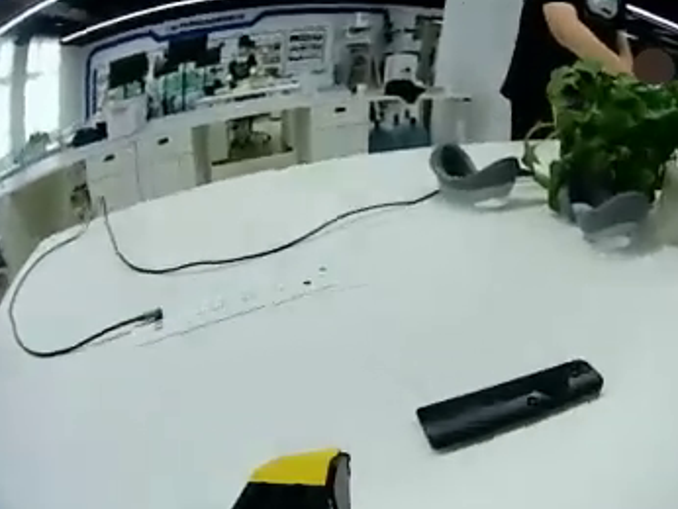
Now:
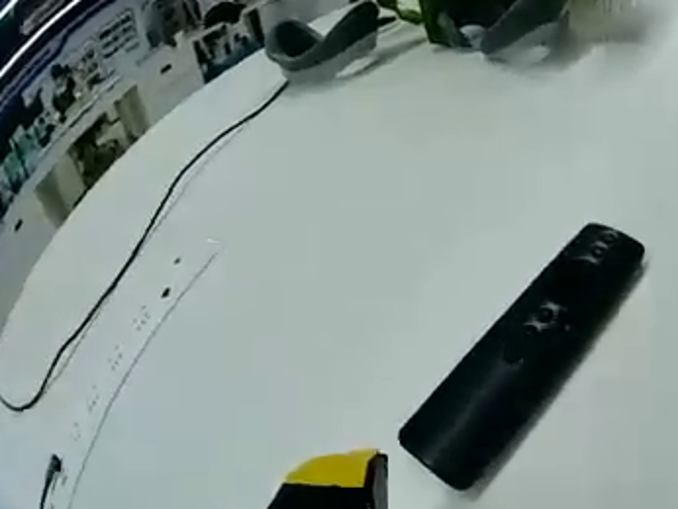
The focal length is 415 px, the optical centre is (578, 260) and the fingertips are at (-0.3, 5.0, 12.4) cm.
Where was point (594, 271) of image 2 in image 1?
[568, 383]
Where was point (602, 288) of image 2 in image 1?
[568, 394]
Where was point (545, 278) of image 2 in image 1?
[539, 376]
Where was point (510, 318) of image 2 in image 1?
[512, 385]
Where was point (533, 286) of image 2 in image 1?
[531, 377]
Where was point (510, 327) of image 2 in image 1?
[510, 389]
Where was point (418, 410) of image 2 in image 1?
[436, 403]
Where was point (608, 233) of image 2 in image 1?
[585, 367]
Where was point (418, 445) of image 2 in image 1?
[424, 421]
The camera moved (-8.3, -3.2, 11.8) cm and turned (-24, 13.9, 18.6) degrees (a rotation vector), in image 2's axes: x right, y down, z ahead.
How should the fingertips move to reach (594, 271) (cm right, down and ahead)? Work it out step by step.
In image 1: (568, 383)
Lens distortion: small
With the camera's turn undone = (568, 383) rotated by (24, -13.9, -18.6) degrees = (479, 222)
Shift in x = 479 - 594 = -115 px
Pixels from centre = 479 - 578 = -99 px
Depth = (focal length * move right - pixels from centre * move ahead) / shift = (415 * (-8.3) - (-99) * 11.8) / (-115) = (-3444.5 - (-1168.2)) / (-115) = -2276.3 / (-115) = 19.8 cm
Right of the camera = (x - centre x) * depth / focal length = (594 - 578) * 19.8 / 415 = 0.8 cm
Down from the camera = (y - centre y) * depth / focal length = (271 - 260) * 19.8 / 415 = 0.5 cm
Offset = (right, down, depth) - fingertips = (0.8, 0.5, 19.8) - (-0.3, 5.0, 12.4) = (1.1, -4.5, 7.4) cm
Between the fingers? no
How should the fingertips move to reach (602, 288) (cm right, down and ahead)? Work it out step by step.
In image 1: (568, 394)
Lens distortion: small
With the camera's turn undone = (568, 394) rotated by (24, -13.9, -18.6) degrees = (483, 232)
Shift in x = 483 - 602 = -119 px
Pixels from centre = 483 - 578 = -95 px
Depth = (focal length * move right - pixels from centre * move ahead) / shift = (415 * (-8.3) - (-95) * 11.8) / (-119) = (-3444.5 - (-1121)) / (-119) = -2323.5 / (-119) = 19.5 cm
Right of the camera = (x - centre x) * depth / focal length = (602 - 578) * 19.5 / 415 = 1.1 cm
Down from the camera = (y - centre y) * depth / focal length = (288 - 260) * 19.5 / 415 = 1.3 cm
Offset = (right, down, depth) - fingertips = (1.1, 1.3, 19.5) - (-0.3, 5.0, 12.4) = (1.4, -3.7, 7.1) cm
Between the fingers? no
